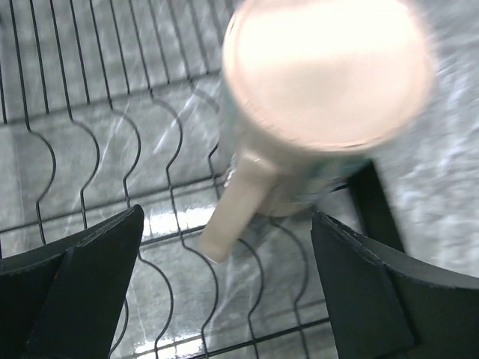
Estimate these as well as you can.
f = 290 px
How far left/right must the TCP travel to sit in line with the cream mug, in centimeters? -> 3.7 cm to the right to line up with the cream mug.
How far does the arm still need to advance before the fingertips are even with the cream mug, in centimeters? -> 1.3 cm forward.
